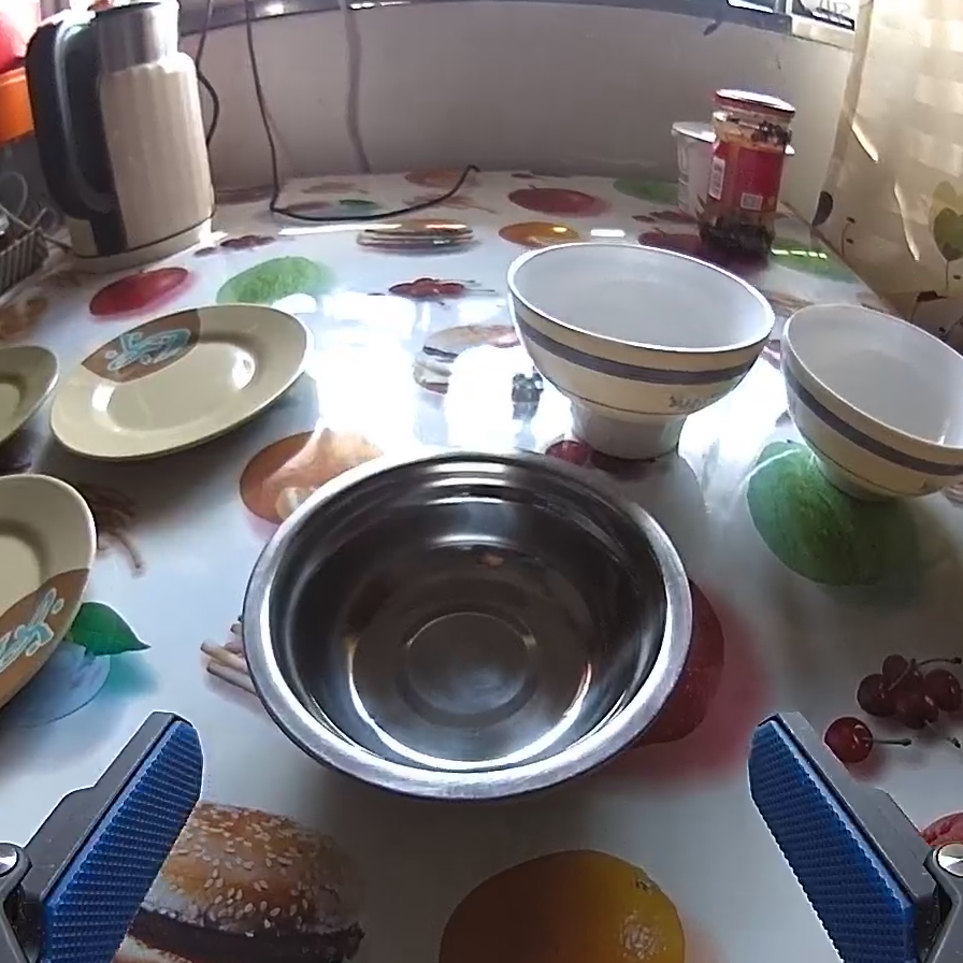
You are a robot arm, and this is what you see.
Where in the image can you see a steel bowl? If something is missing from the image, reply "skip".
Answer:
(468,622)
